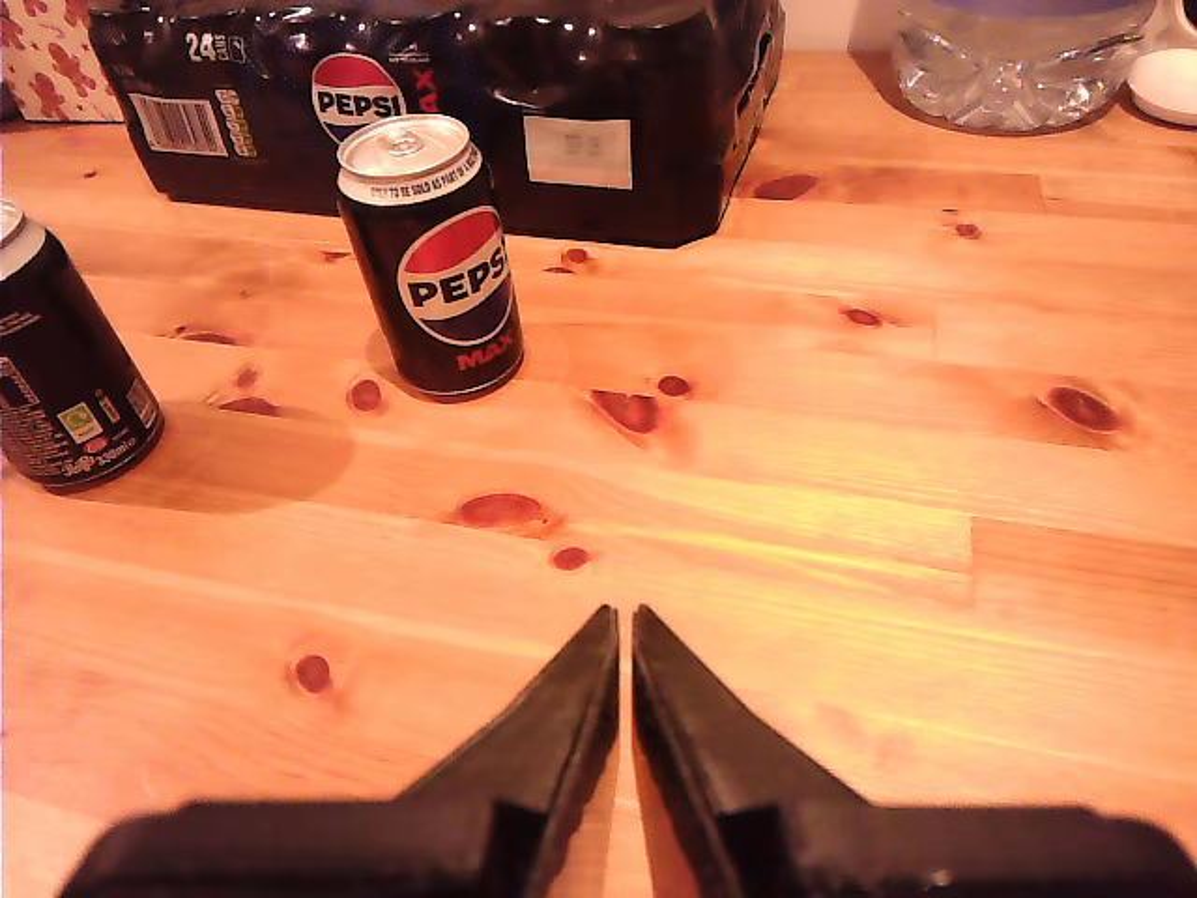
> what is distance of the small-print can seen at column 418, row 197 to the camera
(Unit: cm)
33.2 cm
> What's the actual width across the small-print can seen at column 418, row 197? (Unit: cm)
6.2 cm
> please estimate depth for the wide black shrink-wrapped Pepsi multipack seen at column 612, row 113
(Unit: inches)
17.1 in
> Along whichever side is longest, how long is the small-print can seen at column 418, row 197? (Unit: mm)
123 mm
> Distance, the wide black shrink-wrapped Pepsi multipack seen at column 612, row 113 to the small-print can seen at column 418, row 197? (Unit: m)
0.148 m
